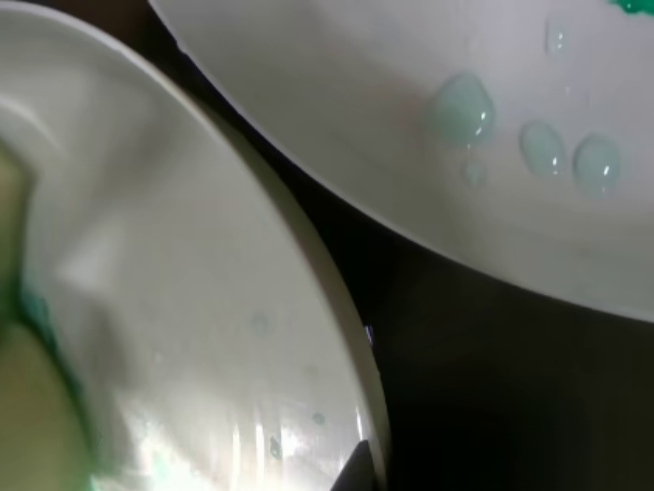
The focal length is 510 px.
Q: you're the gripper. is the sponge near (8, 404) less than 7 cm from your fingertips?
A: no
